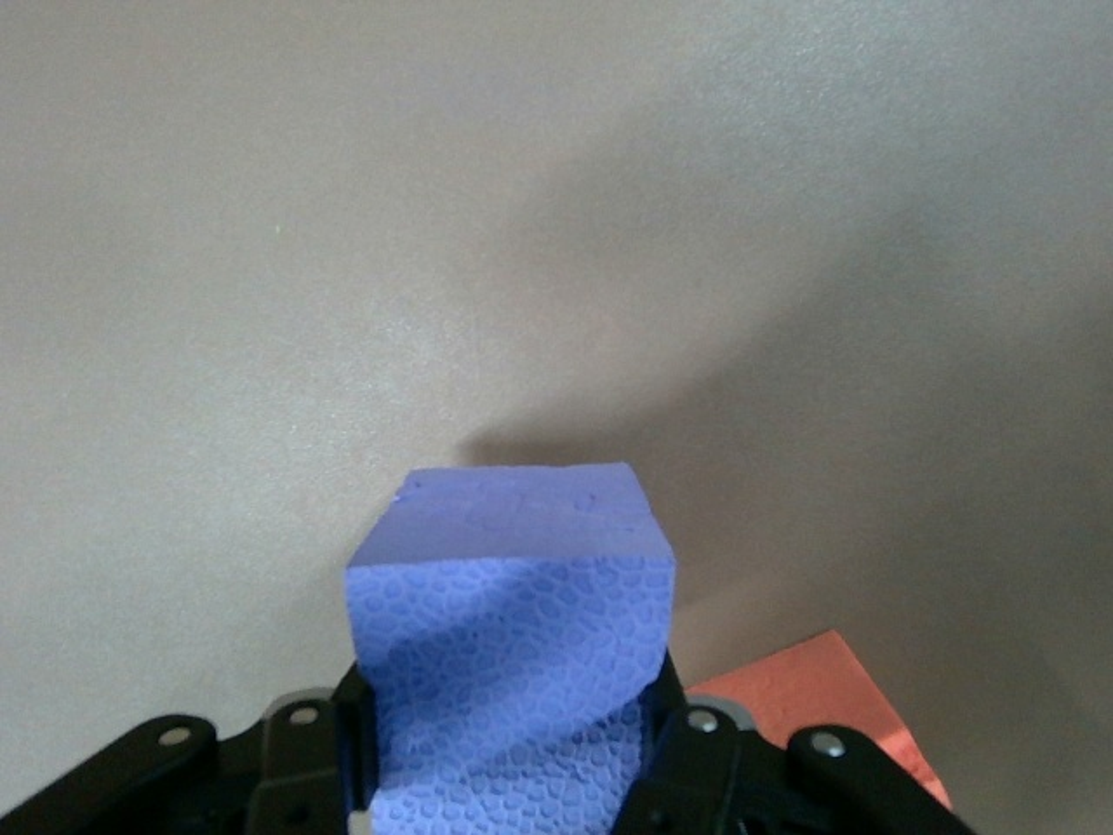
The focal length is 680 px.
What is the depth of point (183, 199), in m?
0.193
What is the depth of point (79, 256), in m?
0.196
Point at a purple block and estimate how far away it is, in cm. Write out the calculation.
Position in the image: (512, 587)
Endpoints: (356, 653), (664, 647)
Apparent size = √((664 − 356)² + (653 − 647)²) = 308 px
Physical size ≈ 5.6 cm
Distance from the camera = focal length × physical size / apparent size = 680 × 5.6 / 308 = 12.4 cm
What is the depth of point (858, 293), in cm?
19.7
